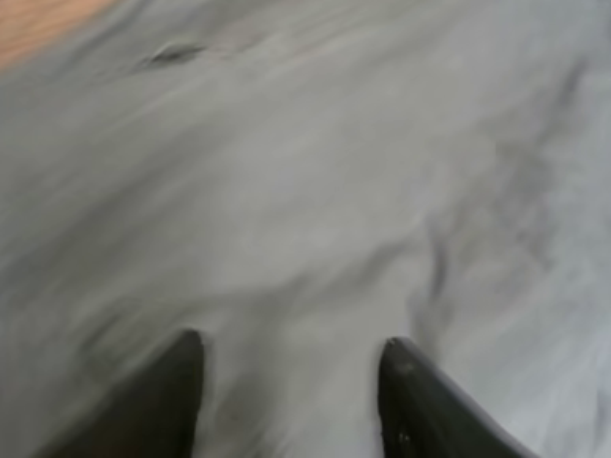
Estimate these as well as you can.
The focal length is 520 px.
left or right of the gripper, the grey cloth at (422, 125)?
right

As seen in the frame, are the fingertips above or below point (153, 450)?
above

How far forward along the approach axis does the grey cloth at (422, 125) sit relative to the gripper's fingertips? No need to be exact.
16 centimetres

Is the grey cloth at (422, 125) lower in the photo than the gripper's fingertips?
no

